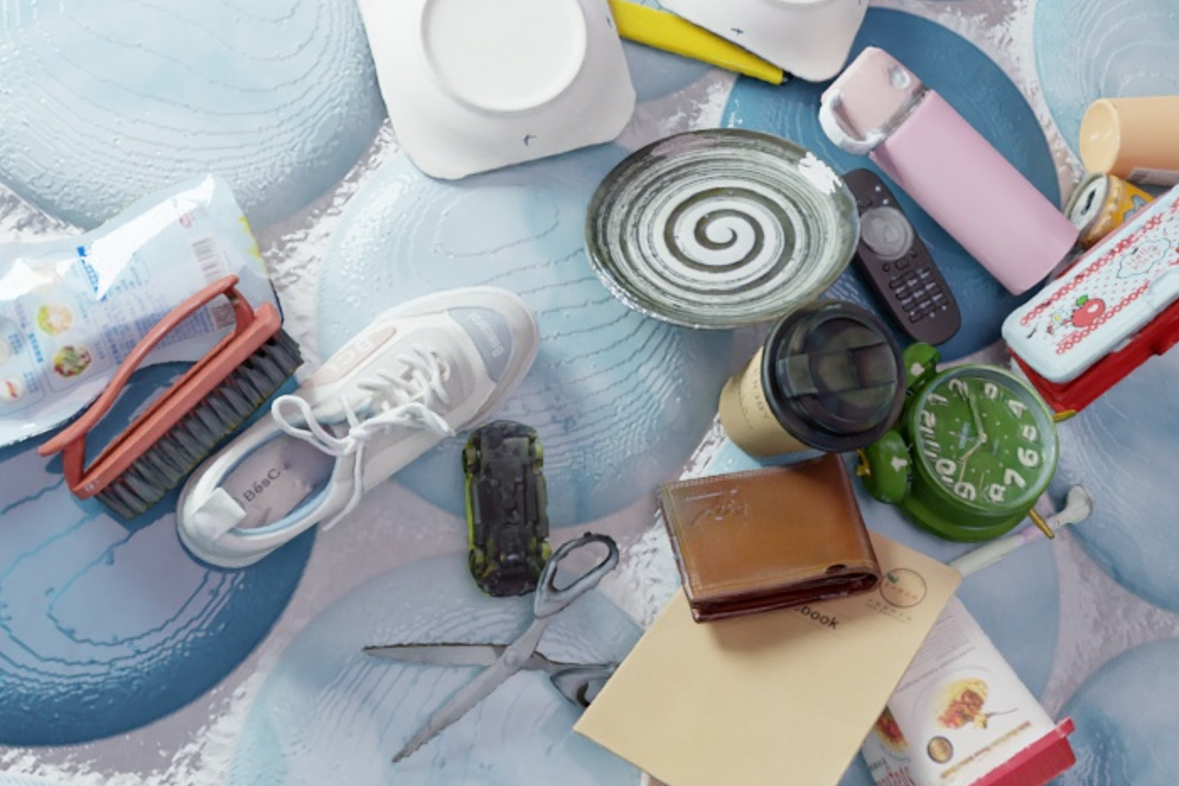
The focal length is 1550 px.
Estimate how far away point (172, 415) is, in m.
0.83
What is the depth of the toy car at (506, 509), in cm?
92.9
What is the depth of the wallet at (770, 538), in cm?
95.0
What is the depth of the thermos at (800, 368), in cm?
95.8
